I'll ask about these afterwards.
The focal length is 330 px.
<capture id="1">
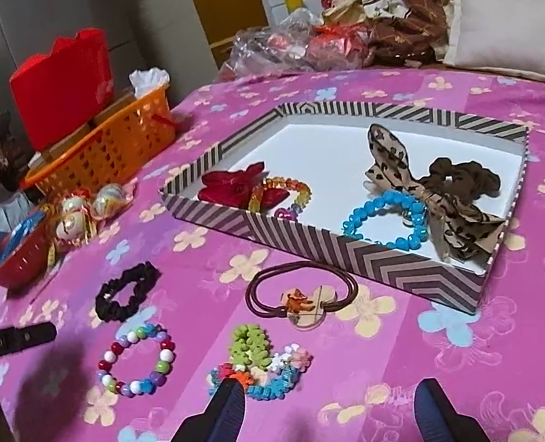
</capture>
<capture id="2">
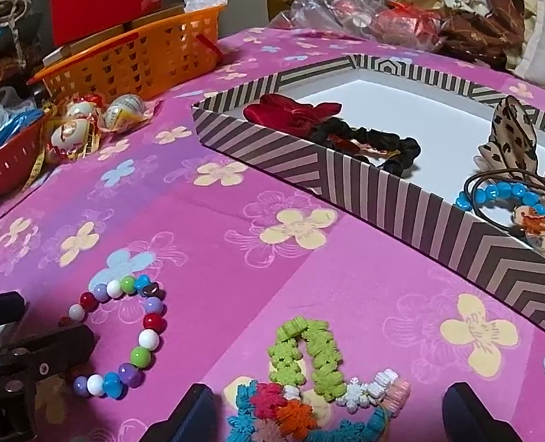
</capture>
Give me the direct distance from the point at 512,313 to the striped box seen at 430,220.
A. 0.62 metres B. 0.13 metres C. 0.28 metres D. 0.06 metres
D
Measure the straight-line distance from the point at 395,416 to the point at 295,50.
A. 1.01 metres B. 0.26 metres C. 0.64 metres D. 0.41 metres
C
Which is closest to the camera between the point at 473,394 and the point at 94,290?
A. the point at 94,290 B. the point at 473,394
B
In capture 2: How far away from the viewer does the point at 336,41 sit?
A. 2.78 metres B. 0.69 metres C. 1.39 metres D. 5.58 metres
B
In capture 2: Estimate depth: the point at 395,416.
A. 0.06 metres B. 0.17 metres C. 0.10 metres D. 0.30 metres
C
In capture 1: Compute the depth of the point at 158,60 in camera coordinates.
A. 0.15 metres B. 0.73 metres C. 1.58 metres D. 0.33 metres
C
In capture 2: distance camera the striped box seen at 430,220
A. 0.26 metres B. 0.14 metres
B
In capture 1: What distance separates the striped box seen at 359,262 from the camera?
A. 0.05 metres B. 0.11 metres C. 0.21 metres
C
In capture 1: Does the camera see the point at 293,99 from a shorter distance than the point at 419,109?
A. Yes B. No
B
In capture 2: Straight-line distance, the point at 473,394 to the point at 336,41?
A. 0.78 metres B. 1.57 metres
A
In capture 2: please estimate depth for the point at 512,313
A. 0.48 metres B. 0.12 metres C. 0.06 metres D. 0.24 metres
B
